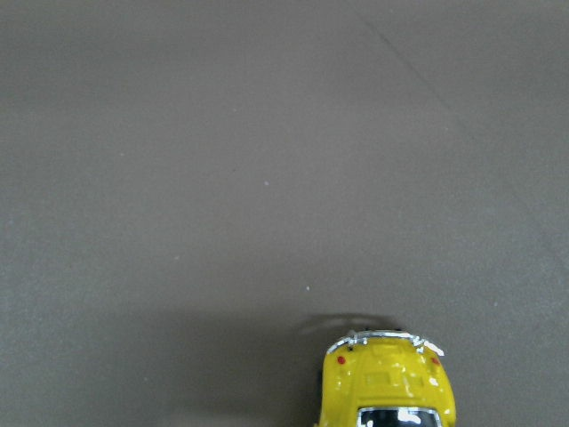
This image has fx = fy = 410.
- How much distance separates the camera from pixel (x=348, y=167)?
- Looks like 16.4 cm.
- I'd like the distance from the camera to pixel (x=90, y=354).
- I'd estimate 16.6 cm.
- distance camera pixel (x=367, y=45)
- About 16.3 cm from the camera.
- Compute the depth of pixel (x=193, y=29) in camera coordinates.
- Estimated at 16.1 cm.
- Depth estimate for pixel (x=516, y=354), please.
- 16.9 cm.
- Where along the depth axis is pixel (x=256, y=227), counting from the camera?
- It's about 16.4 cm away.
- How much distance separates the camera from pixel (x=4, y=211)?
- 16.3 cm, roughly.
